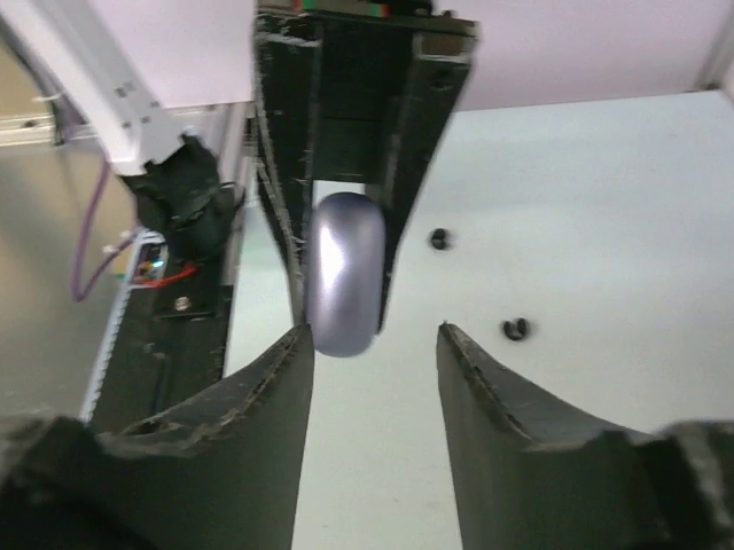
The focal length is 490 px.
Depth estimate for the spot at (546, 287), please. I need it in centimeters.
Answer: 53.1
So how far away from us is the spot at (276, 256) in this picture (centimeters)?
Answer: 58.6
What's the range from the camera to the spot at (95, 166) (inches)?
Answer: 28.1
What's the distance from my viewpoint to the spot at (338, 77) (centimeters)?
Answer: 17.5
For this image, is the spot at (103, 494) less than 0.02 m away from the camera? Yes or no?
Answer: no
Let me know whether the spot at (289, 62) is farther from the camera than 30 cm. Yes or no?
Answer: no
